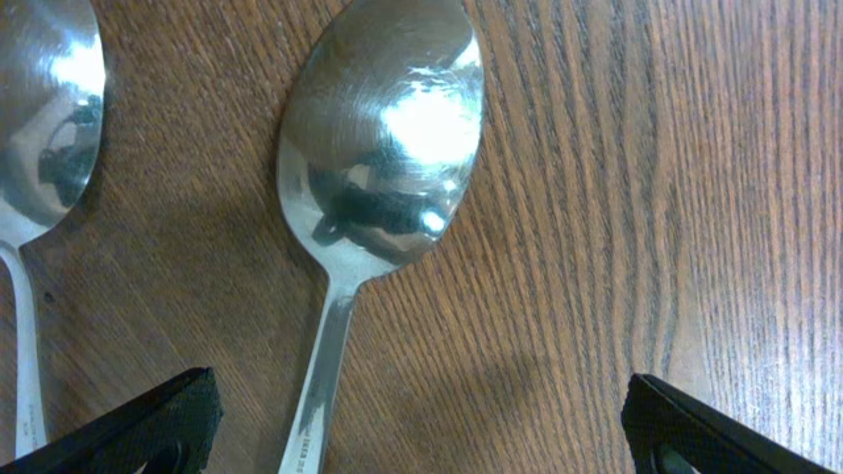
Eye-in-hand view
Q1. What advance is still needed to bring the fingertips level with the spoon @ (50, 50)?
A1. 0.032 m.

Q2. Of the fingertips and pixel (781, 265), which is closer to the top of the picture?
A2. Pixel (781, 265) is closer to the top edge than the fingertips.

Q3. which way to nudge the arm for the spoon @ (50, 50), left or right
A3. Left, judging by the image.

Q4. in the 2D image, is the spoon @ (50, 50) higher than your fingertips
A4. Yes.

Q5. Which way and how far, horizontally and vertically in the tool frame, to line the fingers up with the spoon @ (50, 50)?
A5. Move the gripper 0.083 m to the left and 0.069 m up.

